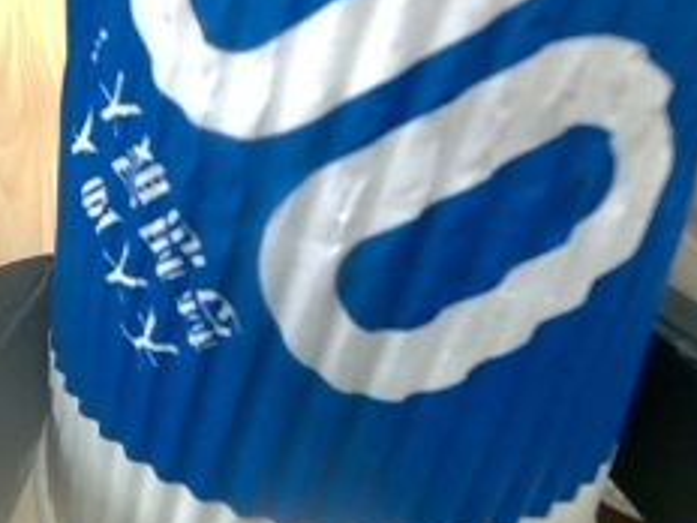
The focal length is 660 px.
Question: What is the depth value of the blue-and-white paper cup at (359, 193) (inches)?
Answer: ~2.0 in.

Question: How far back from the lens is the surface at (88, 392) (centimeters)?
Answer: ~6.2 cm.

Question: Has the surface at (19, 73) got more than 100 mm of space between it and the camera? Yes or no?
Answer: Yes.

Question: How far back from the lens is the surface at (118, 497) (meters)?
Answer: ~0.063 m.

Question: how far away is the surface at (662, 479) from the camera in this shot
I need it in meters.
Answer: ~0.079 m.

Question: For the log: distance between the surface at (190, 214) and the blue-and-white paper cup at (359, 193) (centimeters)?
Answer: ~1.3 cm.

